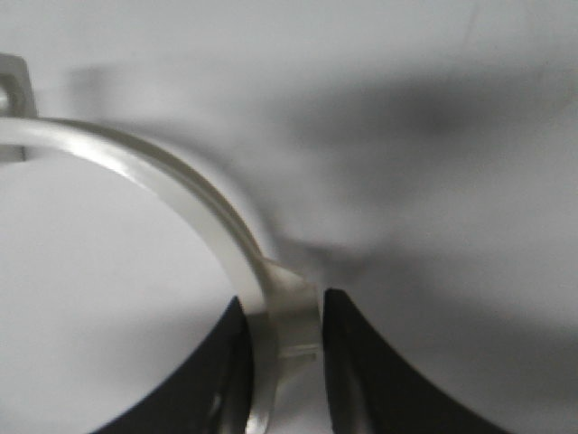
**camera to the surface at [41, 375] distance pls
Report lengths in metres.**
About 0.149 metres from the camera.

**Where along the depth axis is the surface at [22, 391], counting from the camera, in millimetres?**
I'd say 150 millimetres.

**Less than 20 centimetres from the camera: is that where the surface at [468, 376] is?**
Yep.

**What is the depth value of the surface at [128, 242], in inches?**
5.6 inches.

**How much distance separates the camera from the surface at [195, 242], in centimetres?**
Around 14.1 centimetres.

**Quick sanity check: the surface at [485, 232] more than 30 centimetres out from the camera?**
Nope.

